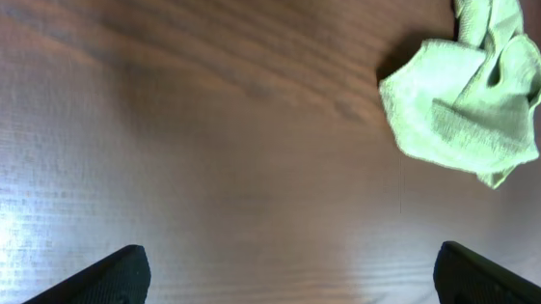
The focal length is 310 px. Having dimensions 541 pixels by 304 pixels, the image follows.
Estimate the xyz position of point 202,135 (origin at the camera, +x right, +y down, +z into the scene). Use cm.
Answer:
(-4.6, -1.1, 21.3)

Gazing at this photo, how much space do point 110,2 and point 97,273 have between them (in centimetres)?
15.6

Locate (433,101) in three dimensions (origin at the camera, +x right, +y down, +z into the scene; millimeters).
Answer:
(158, -49, 294)

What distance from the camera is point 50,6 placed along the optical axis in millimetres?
165

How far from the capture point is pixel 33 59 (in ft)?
0.544

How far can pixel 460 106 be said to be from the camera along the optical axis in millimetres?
319

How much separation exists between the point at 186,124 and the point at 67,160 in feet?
0.227

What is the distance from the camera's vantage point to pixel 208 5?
0.652ft

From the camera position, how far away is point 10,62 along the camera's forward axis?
0.162 m

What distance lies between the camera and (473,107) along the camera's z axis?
33.2cm

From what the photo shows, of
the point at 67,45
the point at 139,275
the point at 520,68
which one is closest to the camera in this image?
the point at 139,275

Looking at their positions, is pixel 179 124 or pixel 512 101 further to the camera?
pixel 512 101

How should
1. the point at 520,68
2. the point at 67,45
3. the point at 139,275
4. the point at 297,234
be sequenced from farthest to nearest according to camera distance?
the point at 520,68, the point at 297,234, the point at 67,45, the point at 139,275

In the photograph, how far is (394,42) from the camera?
27.5cm

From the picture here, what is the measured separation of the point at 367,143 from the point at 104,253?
22.2 cm

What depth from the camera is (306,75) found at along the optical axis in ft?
0.788

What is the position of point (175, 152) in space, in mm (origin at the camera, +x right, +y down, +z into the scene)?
(-62, 1, 208)

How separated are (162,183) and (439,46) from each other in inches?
9.77

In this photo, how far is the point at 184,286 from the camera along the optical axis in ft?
0.750

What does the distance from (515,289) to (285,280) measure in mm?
229

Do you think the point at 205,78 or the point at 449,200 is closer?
the point at 205,78

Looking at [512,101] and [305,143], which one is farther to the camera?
[512,101]

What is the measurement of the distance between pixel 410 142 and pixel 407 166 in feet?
0.136
